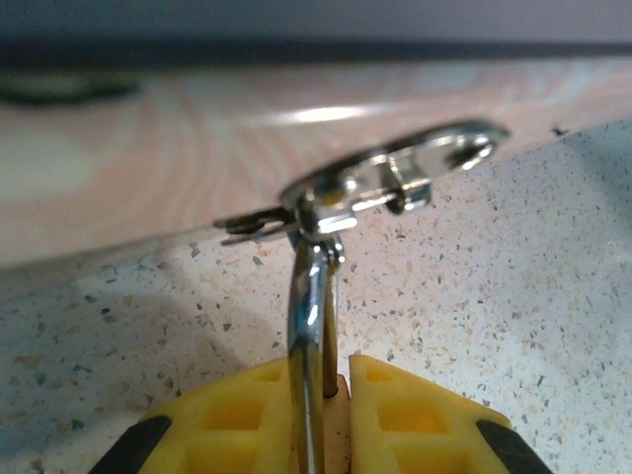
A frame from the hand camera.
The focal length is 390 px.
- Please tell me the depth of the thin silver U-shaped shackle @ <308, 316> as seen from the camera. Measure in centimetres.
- Its depth is about 6.2 cm.
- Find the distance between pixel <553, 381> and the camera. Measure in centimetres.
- Roughly 15.8 cm.
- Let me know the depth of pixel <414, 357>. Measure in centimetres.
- Close to 12.5 cm.
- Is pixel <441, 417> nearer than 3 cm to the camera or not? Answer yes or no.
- No.
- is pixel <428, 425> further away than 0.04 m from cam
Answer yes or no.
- Yes.
